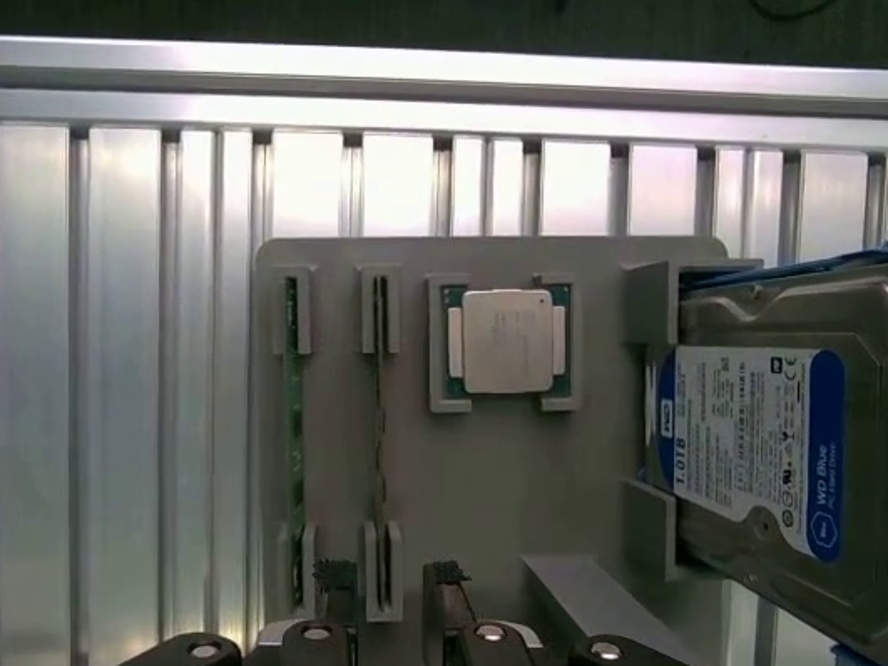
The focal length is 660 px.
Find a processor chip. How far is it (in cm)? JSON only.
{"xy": [507, 325], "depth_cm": 27.4}
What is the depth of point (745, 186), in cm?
29.8
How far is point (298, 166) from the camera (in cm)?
29.0
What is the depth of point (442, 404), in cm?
27.8
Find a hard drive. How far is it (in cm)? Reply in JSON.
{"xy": [771, 409], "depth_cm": 20.2}
